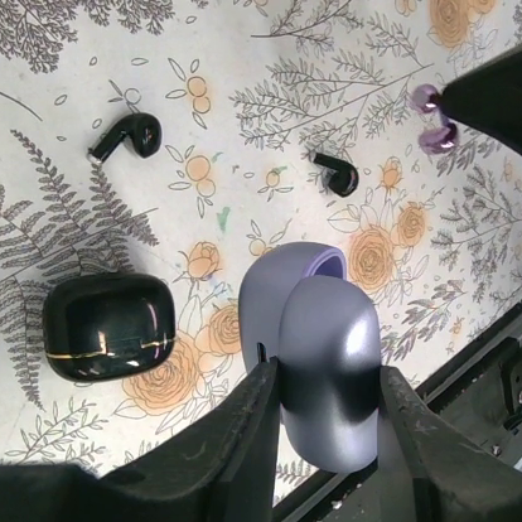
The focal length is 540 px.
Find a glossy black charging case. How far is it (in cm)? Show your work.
Location: (110, 309)
Endpoints: (43, 327), (174, 327)
Span in pixels = 174 − 43 = 131 px
Real span ≈ 5.1 cm
Distance = focal length × real span ÷ span in pixels = 540 × 5.1 ÷ 131 = 21.0 cm
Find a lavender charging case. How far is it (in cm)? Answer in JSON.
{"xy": [307, 314], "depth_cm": 13.6}
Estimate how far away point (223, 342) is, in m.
0.283
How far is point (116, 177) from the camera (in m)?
0.233
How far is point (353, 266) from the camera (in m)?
0.335
